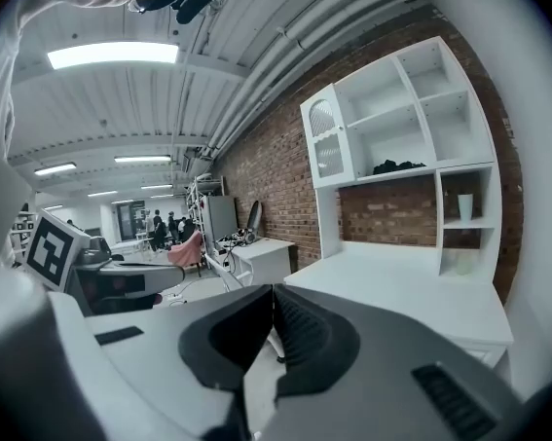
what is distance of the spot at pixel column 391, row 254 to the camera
~0.82 m
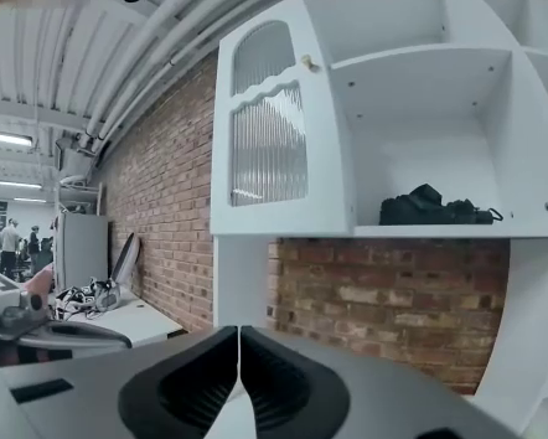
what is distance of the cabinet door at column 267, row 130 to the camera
~0.37 m
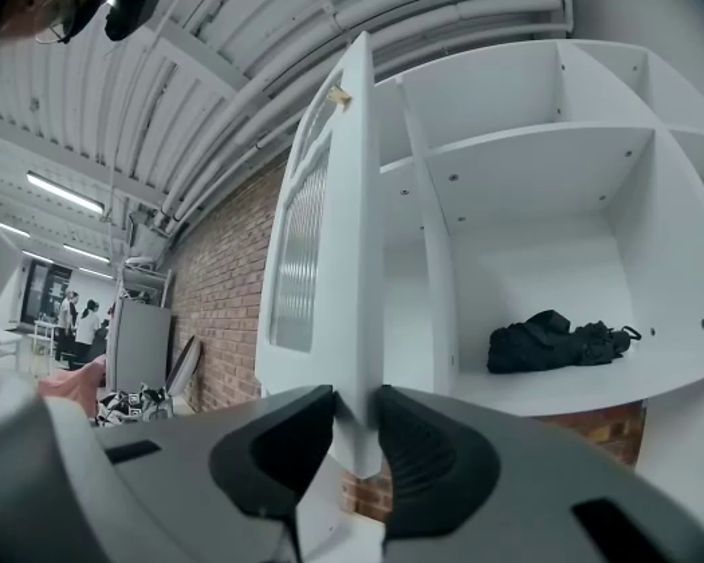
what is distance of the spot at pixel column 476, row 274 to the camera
~0.39 m
